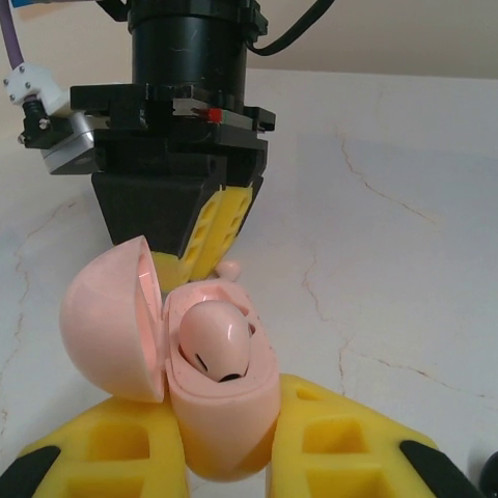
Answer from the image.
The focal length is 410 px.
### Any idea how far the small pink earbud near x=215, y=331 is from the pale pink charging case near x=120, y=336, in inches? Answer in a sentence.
From the small pink earbud near x=215, y=331 to the pale pink charging case near x=120, y=336 it is 0.6 in.

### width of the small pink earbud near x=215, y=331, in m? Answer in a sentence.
A grasp on the small pink earbud near x=215, y=331 requires a jaw opening of about 0.013 m.

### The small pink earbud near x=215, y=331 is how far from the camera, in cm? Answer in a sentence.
Looking through the camera, the small pink earbud near x=215, y=331 is about 7.0 cm away.

